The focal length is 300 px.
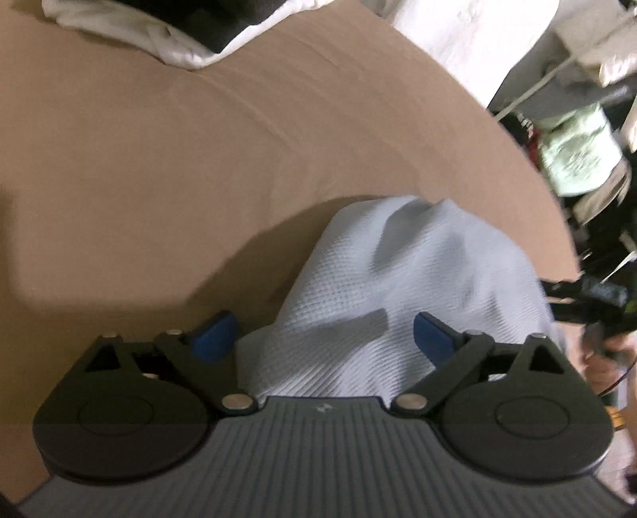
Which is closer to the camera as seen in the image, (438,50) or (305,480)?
(305,480)

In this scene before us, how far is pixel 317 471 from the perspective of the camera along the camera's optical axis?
0.142 ft

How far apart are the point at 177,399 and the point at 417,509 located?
56 mm

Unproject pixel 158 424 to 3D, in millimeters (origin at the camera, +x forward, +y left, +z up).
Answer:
(49, 35, -34)

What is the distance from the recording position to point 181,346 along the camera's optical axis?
0.289 feet

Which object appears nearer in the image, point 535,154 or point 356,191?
point 356,191

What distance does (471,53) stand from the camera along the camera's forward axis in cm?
70.9

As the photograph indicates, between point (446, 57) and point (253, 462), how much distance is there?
1.084 m

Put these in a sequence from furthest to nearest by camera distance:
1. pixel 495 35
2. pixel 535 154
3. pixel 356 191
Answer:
pixel 535 154 > pixel 495 35 > pixel 356 191

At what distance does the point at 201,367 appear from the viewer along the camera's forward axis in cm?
7.7

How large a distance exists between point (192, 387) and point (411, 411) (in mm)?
55

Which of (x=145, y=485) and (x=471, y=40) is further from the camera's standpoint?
(x=471, y=40)

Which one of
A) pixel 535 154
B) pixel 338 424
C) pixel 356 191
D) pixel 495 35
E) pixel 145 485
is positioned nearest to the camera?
pixel 145 485

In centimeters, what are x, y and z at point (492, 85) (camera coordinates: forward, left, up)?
(77.1, -60.0, 61.7)

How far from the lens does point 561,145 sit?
33.75 inches

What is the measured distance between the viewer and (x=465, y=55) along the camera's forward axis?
723 mm

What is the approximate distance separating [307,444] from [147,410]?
1.44 inches

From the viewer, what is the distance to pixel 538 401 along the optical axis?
52 mm

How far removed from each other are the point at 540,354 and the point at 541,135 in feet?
4.327

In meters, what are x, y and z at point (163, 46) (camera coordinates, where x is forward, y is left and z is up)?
(0.152, 0.116, 0.159)

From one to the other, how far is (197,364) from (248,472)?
0.044m

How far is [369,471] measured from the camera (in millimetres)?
43

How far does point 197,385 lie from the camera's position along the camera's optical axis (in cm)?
6.7
